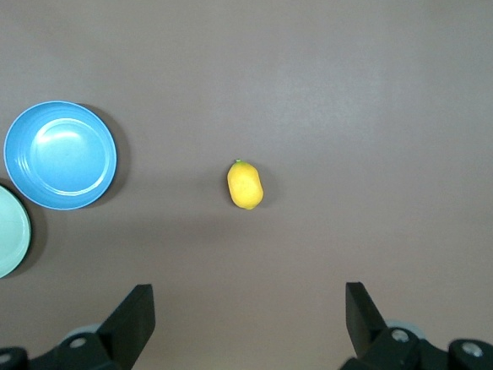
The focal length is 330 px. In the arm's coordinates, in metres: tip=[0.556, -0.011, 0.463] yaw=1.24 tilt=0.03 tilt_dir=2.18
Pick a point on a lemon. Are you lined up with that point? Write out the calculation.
Lemon: pixel (245, 185)
Where the gripper would land: (259, 180)
Error right in the picture ≈ -0.025 m
Error up in the picture ≈ -0.007 m
Picture right, in the arm's axes = (cos(yaw), sin(yaw)) = (cos(1.24), sin(1.24)) = (0.325, 0.946)
Picture up, in the arm's axes = (-sin(yaw), cos(yaw)) = (-0.946, 0.325)
Move = error right × picture right + error up × picture up = -0.025 × (0.325, 0.946) + (-0.007) × (-0.946, 0.325) = (-0.002, -0.026) m
New position = tip + move = (0.556, -0.011) + (-0.002, -0.026) = (0.554, -0.037) m
Length of the move = √((-0.002)² + (-0.026)²) = 0.026 m
Lined up (within 0.02 m)? 0.026 ≥ 0.02, so no
